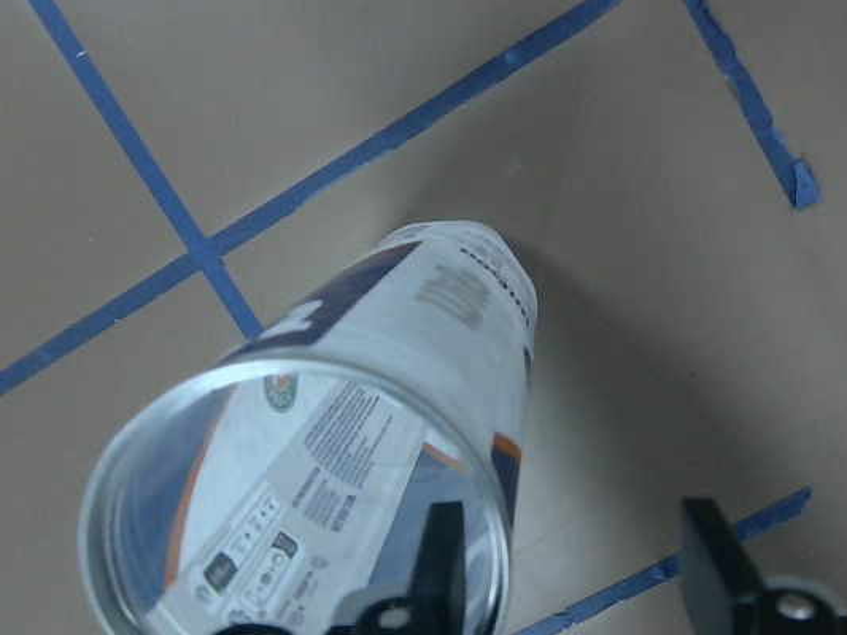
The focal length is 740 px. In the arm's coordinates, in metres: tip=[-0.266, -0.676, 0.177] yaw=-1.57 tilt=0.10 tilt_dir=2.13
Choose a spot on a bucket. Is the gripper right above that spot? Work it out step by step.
Bucket: at (266, 494)
Where the gripper would land: (573, 345)
Offset right in the image: about -0.079 m
Offset up in the image: about -0.002 m
Image right, in the arm's axes = (cos(yaw), sin(yaw)) = (cos(-1.57), sin(-1.57)) = (0.001, -1.000)
Image up, in the arm's axes = (-sin(yaw), cos(yaw)) = (1.000, 0.001)
Move = offset right * image right + offset up * image up = -0.079 * (0.001, -1.000) + (-0.002) * (1.000, 0.001) = (-0.002, 0.079) m
Target = tip + move = (-0.266, -0.676) + (-0.002, 0.079) = (-0.268, -0.597) m
Length of the move = sqrt((-0.002)^2 + 0.079^2) = 0.079 m
Lined up (within 0.02 m)? 0.079 >= 0.02, so no
